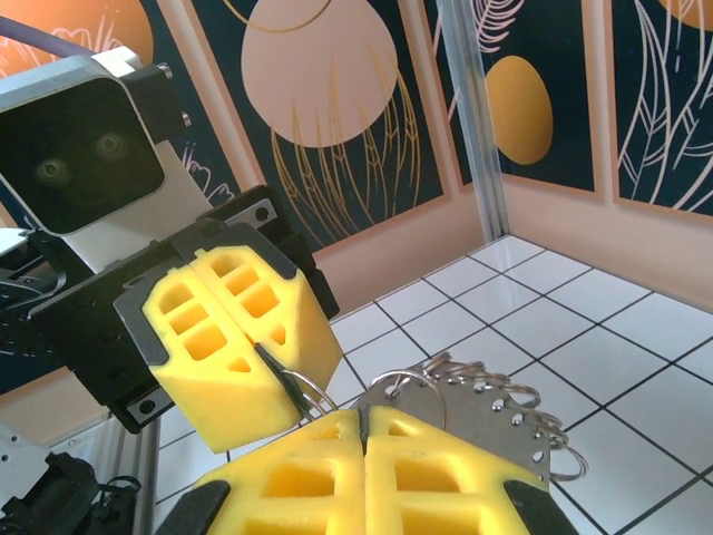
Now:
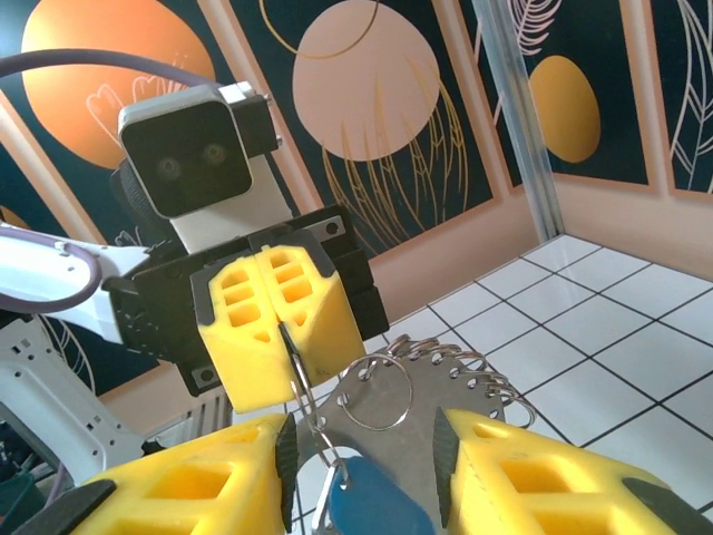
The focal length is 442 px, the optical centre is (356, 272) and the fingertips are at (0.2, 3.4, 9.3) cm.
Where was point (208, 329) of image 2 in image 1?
[164, 369]
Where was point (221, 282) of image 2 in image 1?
[158, 305]
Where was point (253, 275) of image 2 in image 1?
[198, 290]
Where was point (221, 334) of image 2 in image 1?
[183, 373]
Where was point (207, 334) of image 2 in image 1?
[165, 376]
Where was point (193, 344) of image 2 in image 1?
[123, 378]
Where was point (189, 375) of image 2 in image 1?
[125, 411]
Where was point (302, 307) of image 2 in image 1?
[275, 320]
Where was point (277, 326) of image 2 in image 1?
[254, 349]
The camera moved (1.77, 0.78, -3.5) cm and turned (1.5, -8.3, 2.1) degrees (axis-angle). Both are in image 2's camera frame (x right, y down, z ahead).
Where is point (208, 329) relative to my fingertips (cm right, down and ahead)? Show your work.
In image 1: (164, 369)
Lens distortion: small
With the camera's turn undone = (164, 369) rotated by (-1.5, 8.3, -2.1) degrees = (239, 382)
Parallax in y = 382 - 329 = 53 px
Pixels from centre = 382 - 272 = 110 px
Depth = (focal length × move down - pixels from centre × move ahead) / parallax = (442 × 0.78 - 110 × (-3.5)) / 53 = (344.76 - (-385)) / 53 = 729.76 / 53 = 13.8 cm
Right of the camera = (x - centre x) × depth / focal length = (208 - 356) × 13.8 / 442 = -4.6 cm
Down from the camera = (y - centre y) × depth / focal length = (329 - 272) × 13.8 / 442 = 1.8 cm
From the fingertips = (right, down, depth) - fingertips = (-4.6, 1.8, 13.8) - (0.2, 3.4, 9.3) = (-4.8, -1.6, 4.5) cm
Between the fingers? no
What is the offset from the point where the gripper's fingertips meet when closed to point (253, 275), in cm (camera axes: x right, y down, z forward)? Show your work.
In image 1: (198, 290)
Lens distortion: small
With the camera's turn undone = (198, 290) rotated by (-1.5, 8.3, -2.1) degrees = (268, 305)
Parallax in y = 305 - 275 = 30 px
Pixels from centre = 305 - 272 = 33 px
Depth = (focal length × move down - pixels from centre × move ahead) / parallax = (442 × 0.78 - 33 × (-3.5)) / 30 = (344.76 - (-115.5)) / 30 = 460.26 / 30 = 15.3 cm
Right of the camera = (x - centre x) × depth / focal length = (253 - 356) × 15.3 / 442 = -3.6 cm
Down from the camera = (y - centre y) × depth / focal length = (275 - 272) × 15.3 / 442 = 0.1 cm
From the fingertips = (right, down, depth) - fingertips = (-3.6, 0.1, 15.3) - (0.2, 3.4, 9.3) = (-3.8, -3.3, 6.0) cm
Between the fingers? no
